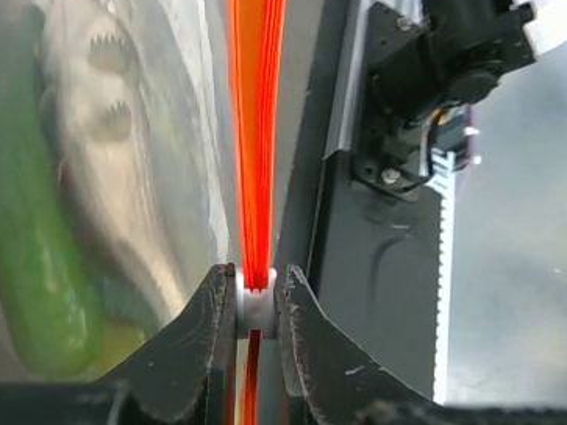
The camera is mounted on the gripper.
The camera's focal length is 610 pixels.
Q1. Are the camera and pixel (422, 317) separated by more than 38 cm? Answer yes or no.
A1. Yes

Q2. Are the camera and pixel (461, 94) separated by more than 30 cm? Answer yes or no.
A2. Yes

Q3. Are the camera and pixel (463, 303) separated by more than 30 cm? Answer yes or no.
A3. Yes

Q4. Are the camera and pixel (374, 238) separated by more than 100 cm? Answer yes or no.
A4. No

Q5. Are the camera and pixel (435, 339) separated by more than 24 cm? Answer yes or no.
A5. Yes

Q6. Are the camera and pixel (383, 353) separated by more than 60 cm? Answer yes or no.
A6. No

